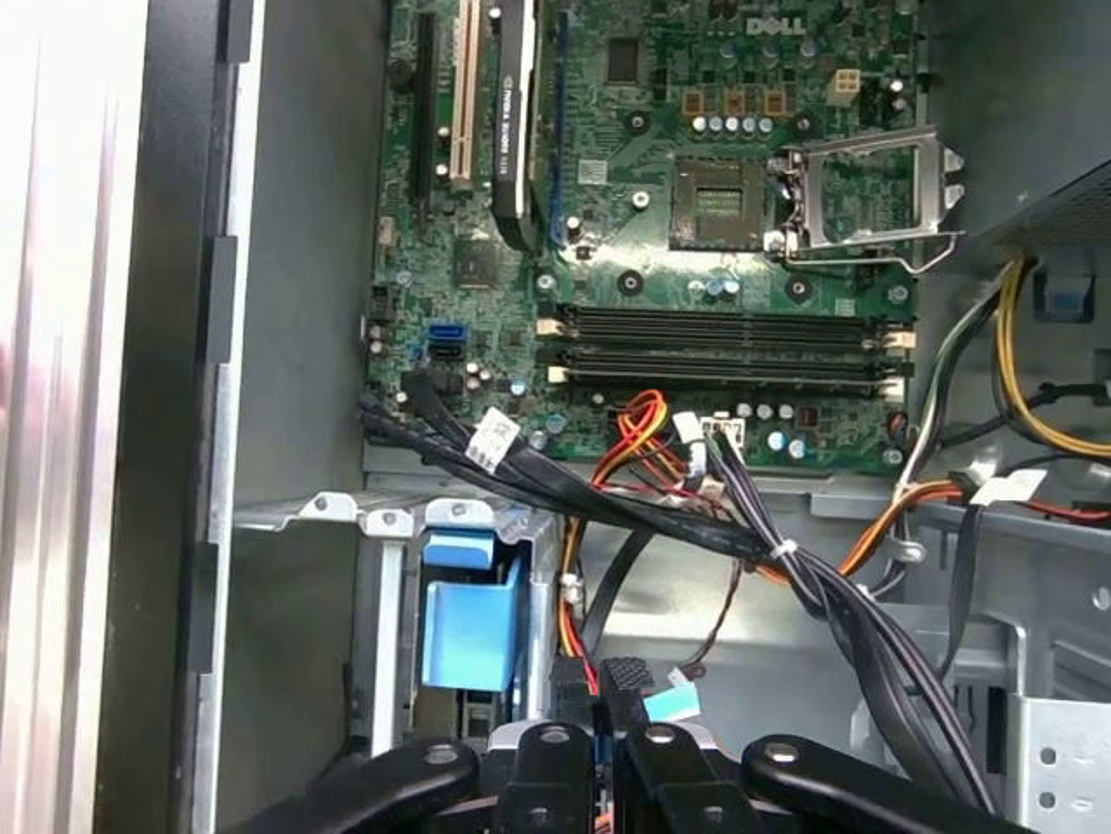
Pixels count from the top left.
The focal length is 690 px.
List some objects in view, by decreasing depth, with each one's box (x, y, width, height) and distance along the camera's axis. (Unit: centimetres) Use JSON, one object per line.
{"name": "green motherboard", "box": [368, 0, 550, 474], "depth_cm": 31.7}
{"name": "black cable bundle", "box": [939, 382, 167, 66], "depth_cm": 30.5}
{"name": "metal CPU socket bracket", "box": [766, 125, 199, 148], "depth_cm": 30.3}
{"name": "yellow cable", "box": [996, 261, 115, 196], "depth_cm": 28.4}
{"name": "black cable bundle", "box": [582, 530, 71, 125], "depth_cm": 27.8}
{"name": "orange wire", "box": [759, 481, 203, 105], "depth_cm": 27.5}
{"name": "orange wire", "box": [559, 389, 108, 306], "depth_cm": 27.3}
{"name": "black cable bundle", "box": [359, 374, 403, 185], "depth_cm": 24.4}
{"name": "black cable bundle", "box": [710, 436, 285, 377], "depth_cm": 21.1}
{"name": "blue plastic drive bracket", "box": [422, 558, 101, 134], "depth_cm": 17.3}
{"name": "blue plastic drive bracket", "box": [424, 530, 71, 40], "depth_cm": 17.1}

